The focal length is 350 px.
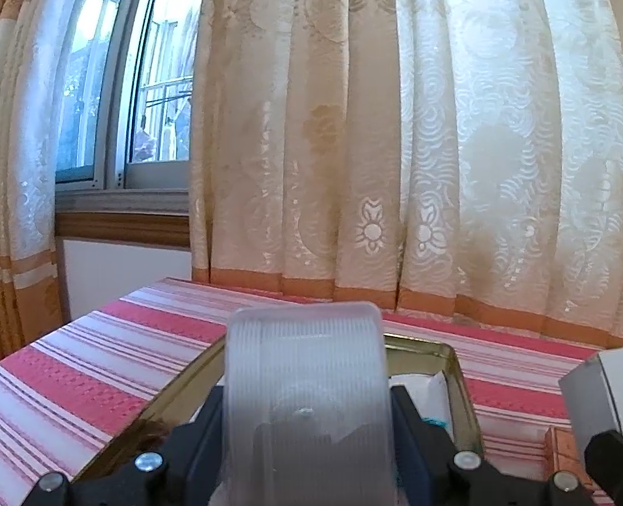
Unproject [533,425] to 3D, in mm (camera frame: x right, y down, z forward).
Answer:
(211, 152, 249)

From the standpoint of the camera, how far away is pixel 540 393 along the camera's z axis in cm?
30.6

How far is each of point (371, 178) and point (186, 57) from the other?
580 mm

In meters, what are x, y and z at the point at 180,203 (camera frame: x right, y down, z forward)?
(-0.256, -0.104, 0.656)

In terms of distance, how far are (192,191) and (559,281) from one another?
0.60 m

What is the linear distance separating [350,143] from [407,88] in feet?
0.40

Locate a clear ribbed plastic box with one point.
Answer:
[306,417]

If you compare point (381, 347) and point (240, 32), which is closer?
point (381, 347)

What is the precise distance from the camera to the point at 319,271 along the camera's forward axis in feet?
1.74

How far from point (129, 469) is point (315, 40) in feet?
1.74

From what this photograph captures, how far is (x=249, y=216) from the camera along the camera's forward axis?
52.6 cm

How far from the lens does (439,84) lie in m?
0.41

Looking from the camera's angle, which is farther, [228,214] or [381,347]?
[228,214]

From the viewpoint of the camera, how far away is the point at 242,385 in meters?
0.10

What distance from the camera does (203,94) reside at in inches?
19.59

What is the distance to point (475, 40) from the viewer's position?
1.408 feet

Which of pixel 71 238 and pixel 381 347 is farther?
pixel 71 238

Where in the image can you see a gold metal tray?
[455, 377]

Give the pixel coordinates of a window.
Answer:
[134,85]

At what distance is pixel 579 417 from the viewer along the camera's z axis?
88mm
